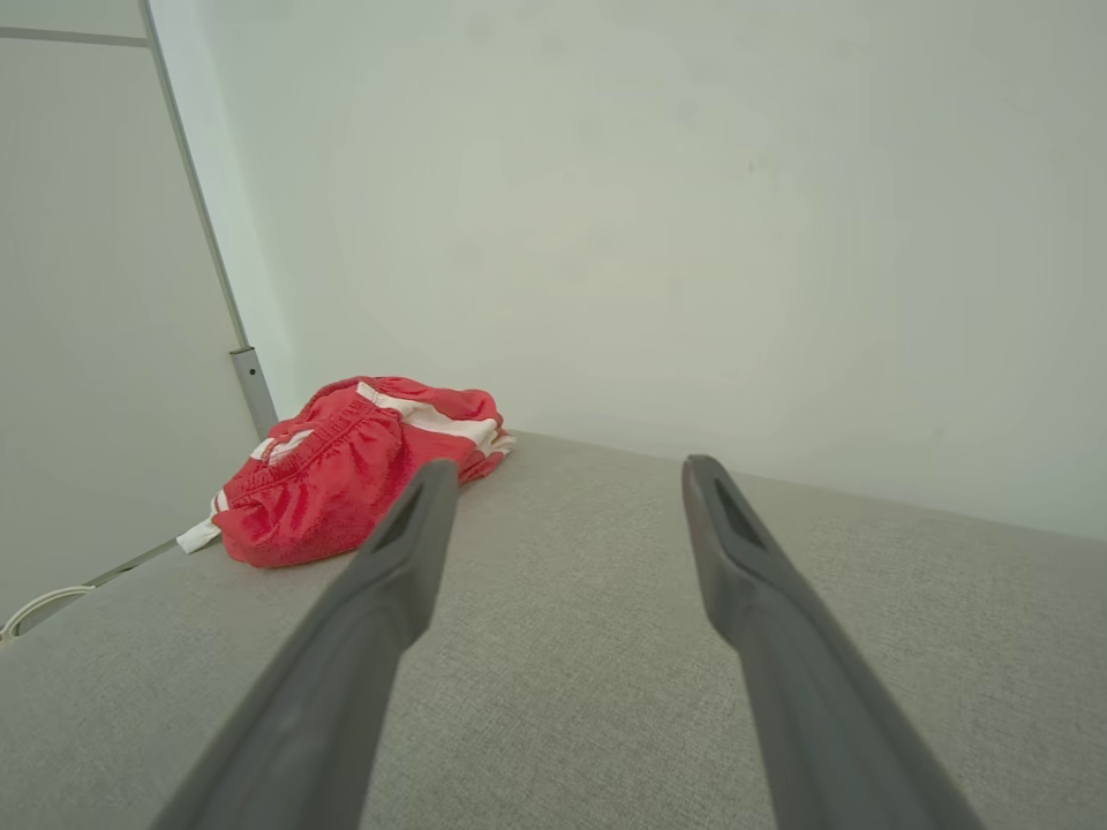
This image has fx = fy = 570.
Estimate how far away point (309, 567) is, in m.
0.380
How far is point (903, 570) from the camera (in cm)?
31.7
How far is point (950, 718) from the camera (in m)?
0.223
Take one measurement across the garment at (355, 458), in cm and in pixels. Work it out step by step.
True size ≈ 26.2 cm
Endpoints: (191, 551), (478, 390)
Size in pixels = √((478 − 191)² + (551 − 390)²) = 329 px
